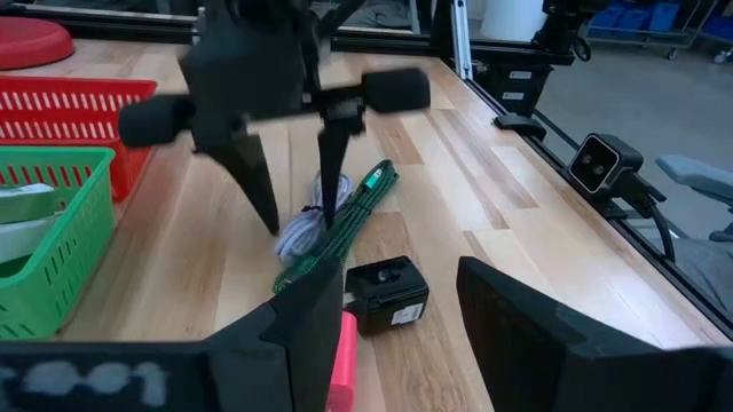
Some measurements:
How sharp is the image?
The tabletop is fairly clear, but the robot gripper near the top is blurry.
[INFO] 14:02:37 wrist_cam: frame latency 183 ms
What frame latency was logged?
183 ms
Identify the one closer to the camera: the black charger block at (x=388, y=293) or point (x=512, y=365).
point (x=512, y=365)
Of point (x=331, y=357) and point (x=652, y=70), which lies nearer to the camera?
point (x=331, y=357)
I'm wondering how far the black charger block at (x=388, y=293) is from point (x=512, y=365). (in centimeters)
13.1 centimetres
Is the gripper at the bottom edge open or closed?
Open
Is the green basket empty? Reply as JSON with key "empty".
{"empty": false}
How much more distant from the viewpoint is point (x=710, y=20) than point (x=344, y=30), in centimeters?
272.0 centimetres
